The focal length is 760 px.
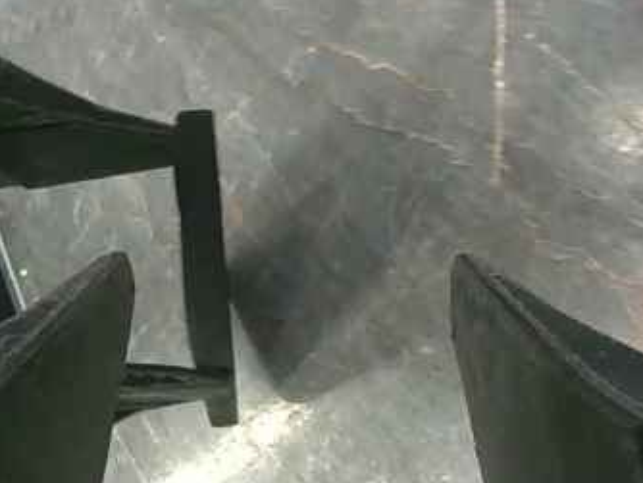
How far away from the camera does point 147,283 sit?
0.392 m

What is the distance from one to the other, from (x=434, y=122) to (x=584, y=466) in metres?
0.213

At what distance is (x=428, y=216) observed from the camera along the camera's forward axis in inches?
11.34

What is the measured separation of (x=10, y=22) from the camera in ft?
1.546

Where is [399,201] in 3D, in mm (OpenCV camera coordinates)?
(30, -16, 296)

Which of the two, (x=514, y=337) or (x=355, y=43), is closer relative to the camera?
(x=514, y=337)

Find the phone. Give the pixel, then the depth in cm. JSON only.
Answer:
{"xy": [199, 264], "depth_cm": 21.0}

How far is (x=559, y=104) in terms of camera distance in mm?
255

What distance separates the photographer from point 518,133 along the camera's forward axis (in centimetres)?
26.4

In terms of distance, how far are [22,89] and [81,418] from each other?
12.8 centimetres

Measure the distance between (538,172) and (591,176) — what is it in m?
0.018

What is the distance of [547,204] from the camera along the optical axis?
0.852 feet

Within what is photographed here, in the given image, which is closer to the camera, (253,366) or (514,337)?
(514,337)

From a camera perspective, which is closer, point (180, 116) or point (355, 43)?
point (180, 116)

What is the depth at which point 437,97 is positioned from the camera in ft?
0.929

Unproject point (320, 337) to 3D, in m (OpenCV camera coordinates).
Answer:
(0.000, 0.040, 0.323)

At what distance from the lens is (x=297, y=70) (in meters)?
0.325

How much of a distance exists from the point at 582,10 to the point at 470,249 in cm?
9.2
